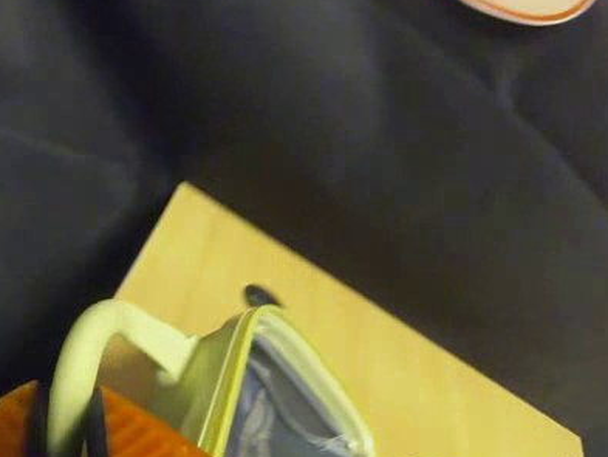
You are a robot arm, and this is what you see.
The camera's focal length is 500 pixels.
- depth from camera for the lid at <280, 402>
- 35.1 cm
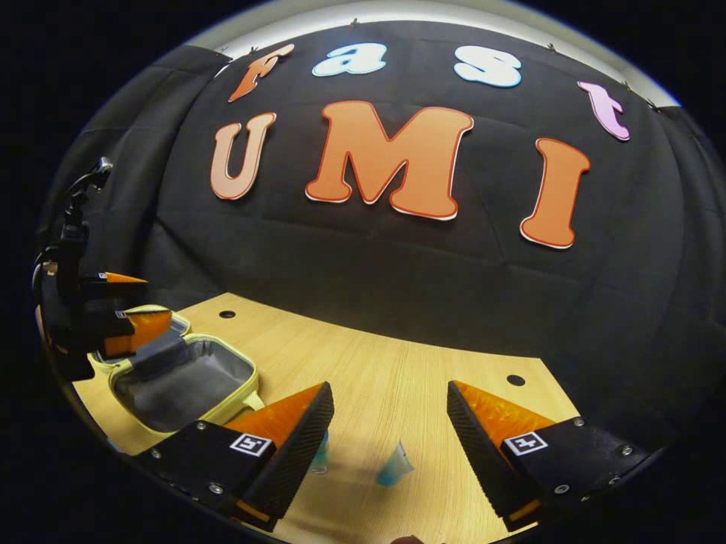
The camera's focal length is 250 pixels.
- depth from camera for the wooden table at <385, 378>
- 48.1 cm
